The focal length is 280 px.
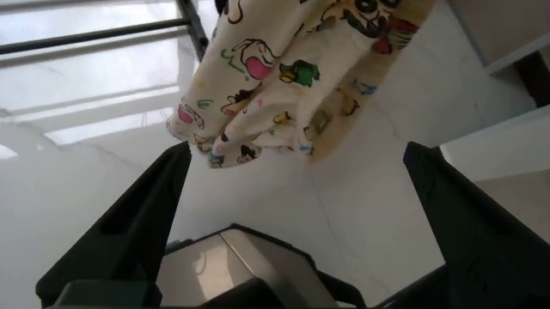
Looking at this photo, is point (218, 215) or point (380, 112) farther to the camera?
point (380, 112)

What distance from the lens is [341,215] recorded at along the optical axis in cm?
81.7

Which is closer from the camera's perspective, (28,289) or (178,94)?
(28,289)

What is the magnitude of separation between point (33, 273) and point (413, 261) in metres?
0.96

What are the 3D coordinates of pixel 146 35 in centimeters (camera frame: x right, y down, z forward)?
(-33.9, -32.2, 76.2)

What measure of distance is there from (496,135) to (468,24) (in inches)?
28.58

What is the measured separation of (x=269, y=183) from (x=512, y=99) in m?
1.21

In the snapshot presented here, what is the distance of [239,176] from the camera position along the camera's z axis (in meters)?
0.75

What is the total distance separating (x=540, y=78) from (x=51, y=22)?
180.4 centimetres

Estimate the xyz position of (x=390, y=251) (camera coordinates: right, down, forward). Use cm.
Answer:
(35.9, 29.6, 83.0)

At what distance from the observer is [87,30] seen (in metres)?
0.72

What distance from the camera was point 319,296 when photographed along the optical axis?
1.647 ft

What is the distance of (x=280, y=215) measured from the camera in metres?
0.76

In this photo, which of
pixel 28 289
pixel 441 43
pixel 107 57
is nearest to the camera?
pixel 28 289

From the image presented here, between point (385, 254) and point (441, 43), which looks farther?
point (441, 43)

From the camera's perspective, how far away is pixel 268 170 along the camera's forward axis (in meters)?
0.78

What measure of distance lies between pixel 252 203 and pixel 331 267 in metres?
0.28

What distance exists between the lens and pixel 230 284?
448mm

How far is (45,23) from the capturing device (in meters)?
0.69

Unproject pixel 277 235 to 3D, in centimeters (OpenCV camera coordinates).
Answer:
(1.7, 22.0, 74.5)

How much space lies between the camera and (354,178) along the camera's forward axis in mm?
867

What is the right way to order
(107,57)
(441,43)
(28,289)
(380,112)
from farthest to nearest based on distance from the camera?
(441,43) → (380,112) → (107,57) → (28,289)

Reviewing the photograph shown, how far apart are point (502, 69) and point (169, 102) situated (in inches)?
55.74
